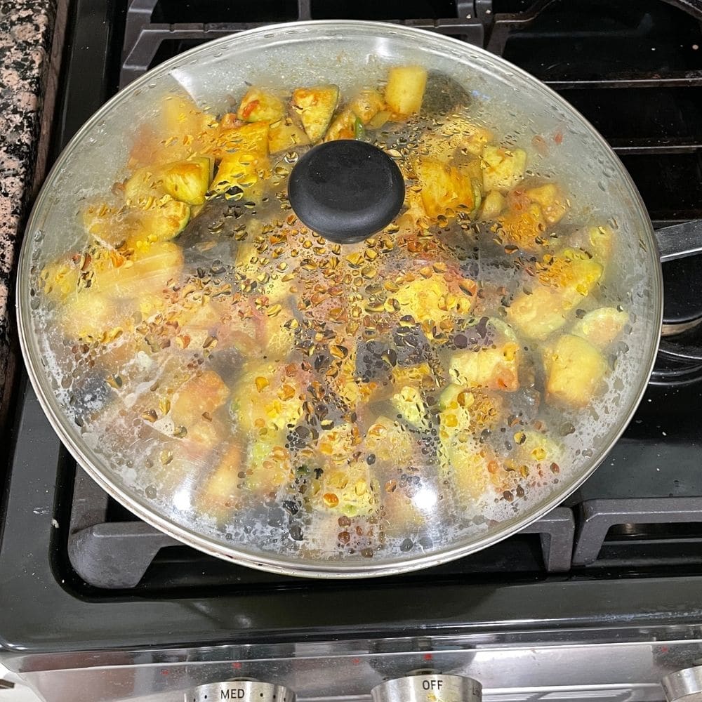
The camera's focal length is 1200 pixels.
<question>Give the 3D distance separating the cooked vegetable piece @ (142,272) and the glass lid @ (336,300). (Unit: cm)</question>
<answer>9.6 cm</answer>
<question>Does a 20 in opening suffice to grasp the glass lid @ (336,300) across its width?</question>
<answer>Yes</answer>
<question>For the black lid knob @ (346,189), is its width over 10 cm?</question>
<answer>No</answer>
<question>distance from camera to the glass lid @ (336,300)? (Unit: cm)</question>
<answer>57.0 cm</answer>
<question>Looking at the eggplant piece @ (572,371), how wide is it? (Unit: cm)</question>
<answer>3.0 cm</answer>
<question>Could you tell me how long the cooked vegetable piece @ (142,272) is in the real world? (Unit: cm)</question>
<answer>4.5 cm</answer>
